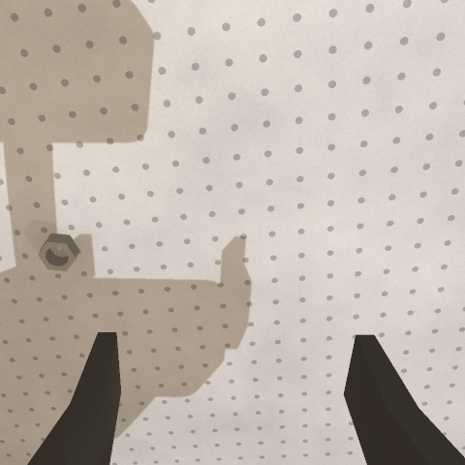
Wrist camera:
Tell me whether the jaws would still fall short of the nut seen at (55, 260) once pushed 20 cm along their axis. No
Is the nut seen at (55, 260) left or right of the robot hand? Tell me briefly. Left, as far as I can tell.
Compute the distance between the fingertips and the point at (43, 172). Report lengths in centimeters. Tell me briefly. Roughly 11.0 cm.
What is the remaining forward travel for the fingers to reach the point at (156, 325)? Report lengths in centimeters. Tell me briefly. About 9.0 cm along the axis.
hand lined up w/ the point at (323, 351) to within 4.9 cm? No
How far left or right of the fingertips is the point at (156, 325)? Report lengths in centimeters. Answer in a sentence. I'd say 2.4 cm to the left.
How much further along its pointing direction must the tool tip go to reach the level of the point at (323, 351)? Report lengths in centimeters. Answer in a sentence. It's 8.9 cm.
